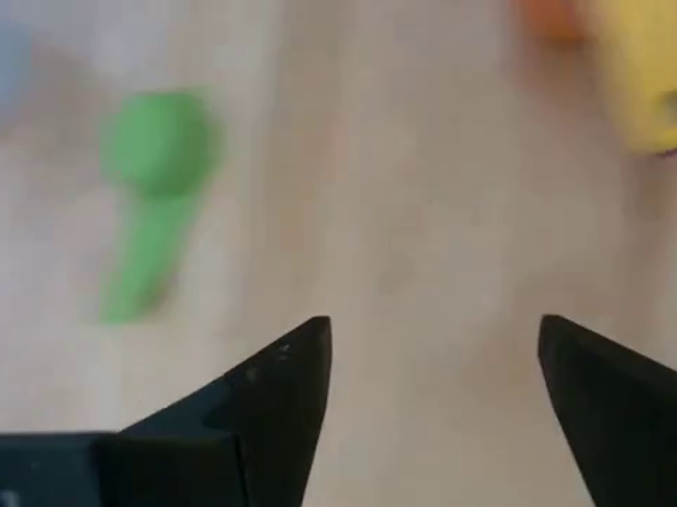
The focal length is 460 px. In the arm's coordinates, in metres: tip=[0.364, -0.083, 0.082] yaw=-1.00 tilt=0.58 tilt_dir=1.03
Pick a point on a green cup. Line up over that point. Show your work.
Green cup: at (155, 176)
Where the gripper would land: (480, 337)
Error right in the image ~ -0.163 m
Error up in the image ~ 0.083 m
Image right, in the arm's axes = (cos(yaw), sin(yaw)) = (cos(-1.00), sin(-1.00)) = (0.540, -0.841)
Image up, in the arm's axes = (-sin(yaw), cos(yaw)) = (0.841, 0.540)
Move = error right * image right + error up * image up = -0.163 * (0.540, -0.841) + 0.083 * (0.841, 0.540) = (-0.018, 0.182) m
Target = tip + move = (0.364, -0.083) + (-0.018, 0.182) = (0.346, 0.099) m
Distance to move = sqrt((-0.018)**2 + 0.182**2) = 0.183 m
Lined up before the move (within 0.02 m)? 0.183 >= 0.02, so no
